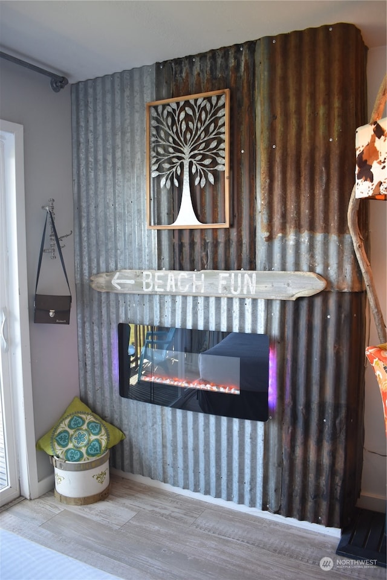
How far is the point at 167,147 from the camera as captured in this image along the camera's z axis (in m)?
2.67

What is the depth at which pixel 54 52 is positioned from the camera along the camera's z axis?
2.49m

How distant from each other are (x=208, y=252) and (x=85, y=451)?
4.59ft

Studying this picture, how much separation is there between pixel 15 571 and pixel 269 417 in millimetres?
1394

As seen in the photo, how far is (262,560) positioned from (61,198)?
2.34 m

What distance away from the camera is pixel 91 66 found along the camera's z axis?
8.82ft

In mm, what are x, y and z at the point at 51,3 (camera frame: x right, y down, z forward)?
(-623, -1253, 2018)

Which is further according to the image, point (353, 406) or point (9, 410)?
point (9, 410)

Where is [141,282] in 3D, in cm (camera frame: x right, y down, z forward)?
(-32, -5, 278)

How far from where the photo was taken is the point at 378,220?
2469mm

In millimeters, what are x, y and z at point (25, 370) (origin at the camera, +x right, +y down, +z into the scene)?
(-995, 473, 2725)

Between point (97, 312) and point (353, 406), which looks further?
point (97, 312)

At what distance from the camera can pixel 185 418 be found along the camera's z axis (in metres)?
2.76

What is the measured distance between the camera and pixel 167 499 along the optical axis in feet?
9.14

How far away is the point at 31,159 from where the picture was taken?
274 centimetres

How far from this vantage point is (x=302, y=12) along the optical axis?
2.11 m

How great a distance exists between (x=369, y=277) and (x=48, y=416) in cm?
208

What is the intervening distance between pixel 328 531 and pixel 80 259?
2158mm

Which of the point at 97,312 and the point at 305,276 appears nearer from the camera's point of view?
the point at 305,276

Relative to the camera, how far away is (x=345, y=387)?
91.0 inches

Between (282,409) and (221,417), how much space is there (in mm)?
374
